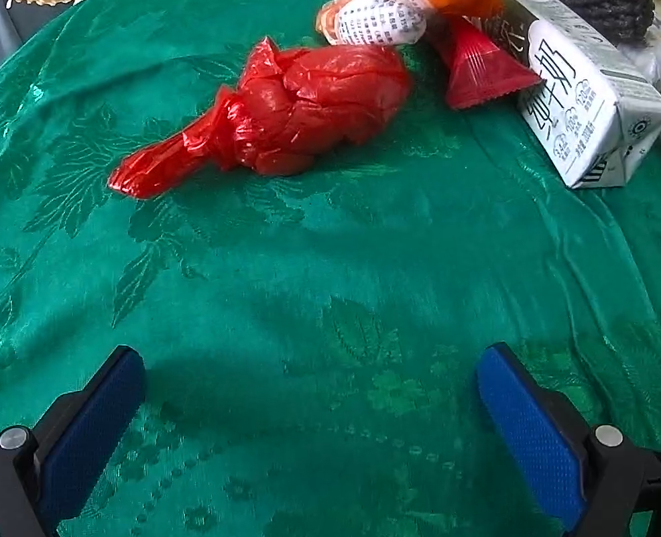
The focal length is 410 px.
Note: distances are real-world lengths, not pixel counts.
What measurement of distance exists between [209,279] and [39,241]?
0.252 ft

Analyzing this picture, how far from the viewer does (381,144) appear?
15.7 centimetres

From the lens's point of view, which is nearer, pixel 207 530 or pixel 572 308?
pixel 207 530

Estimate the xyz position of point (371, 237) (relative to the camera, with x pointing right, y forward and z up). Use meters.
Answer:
(0.013, 0.134, 0.010)

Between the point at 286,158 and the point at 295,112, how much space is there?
16 mm

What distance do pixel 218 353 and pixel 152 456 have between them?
0.120ft

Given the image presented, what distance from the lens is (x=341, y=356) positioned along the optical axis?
0.11 meters

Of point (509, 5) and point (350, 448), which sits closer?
point (350, 448)

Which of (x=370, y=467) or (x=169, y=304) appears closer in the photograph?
(x=370, y=467)

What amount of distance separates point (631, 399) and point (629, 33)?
0.16 metres

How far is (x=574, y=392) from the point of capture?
4.15 inches

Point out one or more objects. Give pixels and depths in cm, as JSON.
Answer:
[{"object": "knotted red plastic bag", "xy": [286, 112], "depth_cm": 13.1}]

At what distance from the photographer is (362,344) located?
116mm

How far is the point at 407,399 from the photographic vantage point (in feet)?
0.35

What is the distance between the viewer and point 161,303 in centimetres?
12.1

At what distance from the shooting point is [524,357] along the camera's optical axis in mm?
112

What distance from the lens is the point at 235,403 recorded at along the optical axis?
0.11 m

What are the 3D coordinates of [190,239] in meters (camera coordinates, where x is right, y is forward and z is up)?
(-0.048, 0.134, 0.010)
